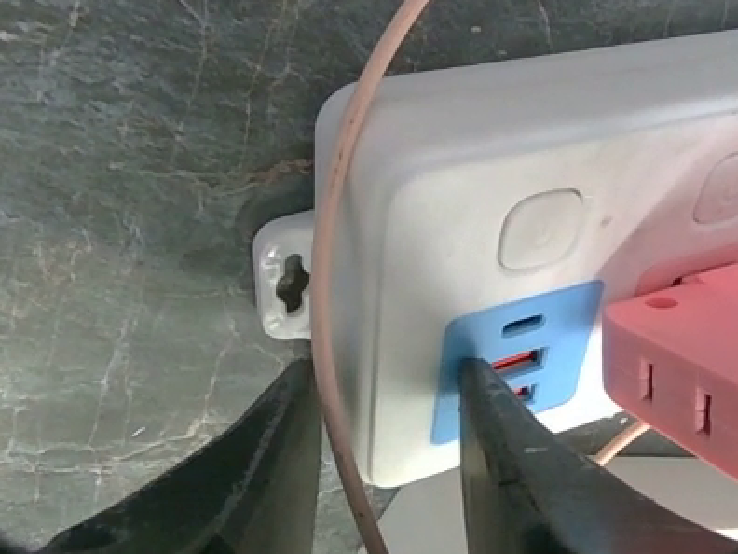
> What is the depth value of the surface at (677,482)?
Approx. 0.258 meters
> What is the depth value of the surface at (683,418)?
Approx. 0.129 meters
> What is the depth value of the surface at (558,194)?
Approx. 0.131 meters
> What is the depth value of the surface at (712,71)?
Approx. 0.141 meters
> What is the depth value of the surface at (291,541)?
Approx. 0.112 meters
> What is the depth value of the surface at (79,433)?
Approx. 0.163 meters
